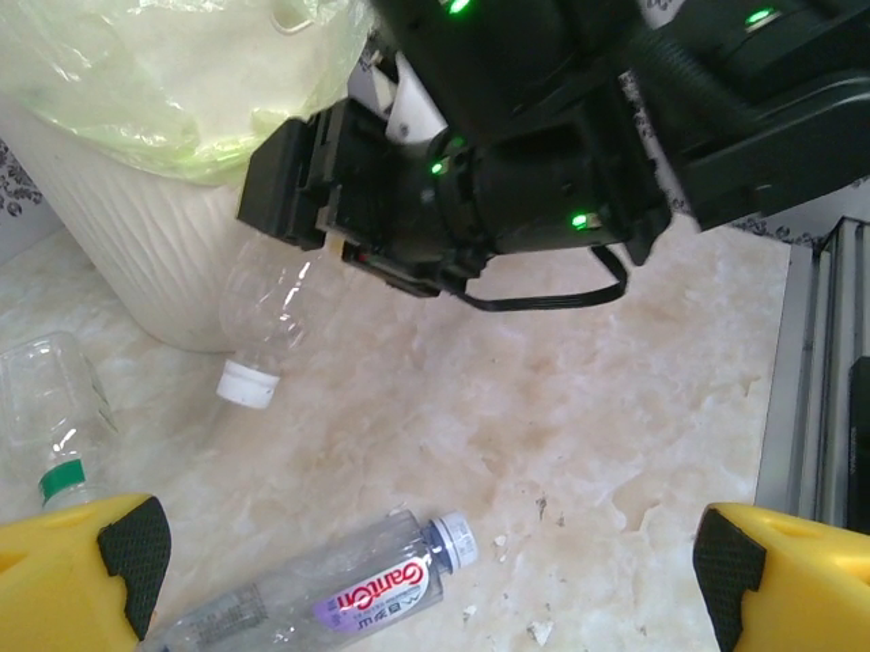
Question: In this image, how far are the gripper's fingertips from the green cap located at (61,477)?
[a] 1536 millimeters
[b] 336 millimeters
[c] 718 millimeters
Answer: b

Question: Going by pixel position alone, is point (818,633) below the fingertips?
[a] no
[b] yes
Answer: b

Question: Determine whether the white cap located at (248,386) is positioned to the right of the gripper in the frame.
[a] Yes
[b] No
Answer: b

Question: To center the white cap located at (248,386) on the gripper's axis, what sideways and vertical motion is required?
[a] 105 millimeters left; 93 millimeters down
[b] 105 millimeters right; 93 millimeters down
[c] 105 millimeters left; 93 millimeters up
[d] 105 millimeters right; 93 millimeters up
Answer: a

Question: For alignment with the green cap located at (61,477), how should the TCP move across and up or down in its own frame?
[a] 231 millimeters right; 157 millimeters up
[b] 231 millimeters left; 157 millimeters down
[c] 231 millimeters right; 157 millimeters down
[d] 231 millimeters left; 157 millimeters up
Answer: b

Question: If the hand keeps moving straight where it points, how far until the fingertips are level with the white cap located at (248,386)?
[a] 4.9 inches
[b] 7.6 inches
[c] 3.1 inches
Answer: b

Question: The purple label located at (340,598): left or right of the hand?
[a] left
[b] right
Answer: a

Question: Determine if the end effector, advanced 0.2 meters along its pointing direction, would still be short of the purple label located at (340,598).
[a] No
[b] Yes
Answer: a

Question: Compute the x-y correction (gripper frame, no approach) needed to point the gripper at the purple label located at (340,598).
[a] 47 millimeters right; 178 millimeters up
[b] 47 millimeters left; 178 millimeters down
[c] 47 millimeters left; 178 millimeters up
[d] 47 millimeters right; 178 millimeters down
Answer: b

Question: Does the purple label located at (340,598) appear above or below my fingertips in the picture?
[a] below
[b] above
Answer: a

